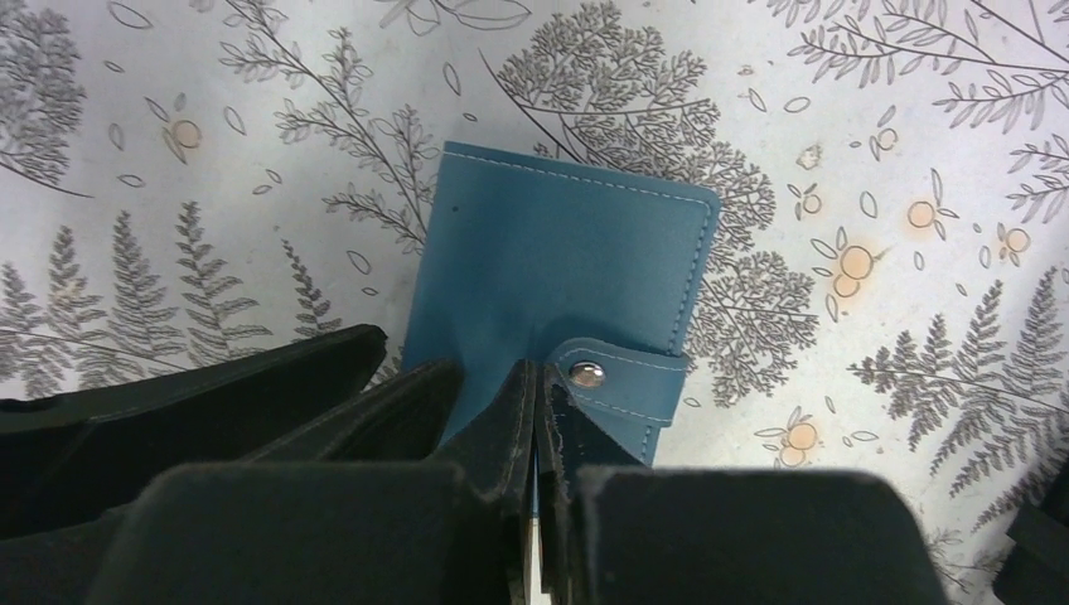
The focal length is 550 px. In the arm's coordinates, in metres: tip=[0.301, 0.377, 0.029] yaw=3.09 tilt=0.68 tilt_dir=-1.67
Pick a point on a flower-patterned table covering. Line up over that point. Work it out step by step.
Flower-patterned table covering: pixel (228, 126)
Where the gripper would land: (534, 352)
Gap right in the picture ≈ -0.086 m
Gap up in the picture ≈ 0.068 m
Picture right, in the arm's axes = (cos(yaw), sin(yaw)) = (cos(3.09), sin(3.09)) = (-0.999, 0.052)
Picture up, in the arm's axes = (-sin(yaw), cos(yaw)) = (-0.052, -0.999)
Move = gap right × picture right + gap up × picture up = -0.086 × (-0.999, 0.052) + 0.068 × (-0.052, -0.999) = (0.082, -0.072) m
Goal = tip + move = (0.301, 0.377) + (0.082, -0.072) = (0.383, 0.305) m
Length of the move = √(0.082² + (-0.072)²) = 0.109 m
Already lined up (within 0.02 m)? 0.109 ≥ 0.02, so no
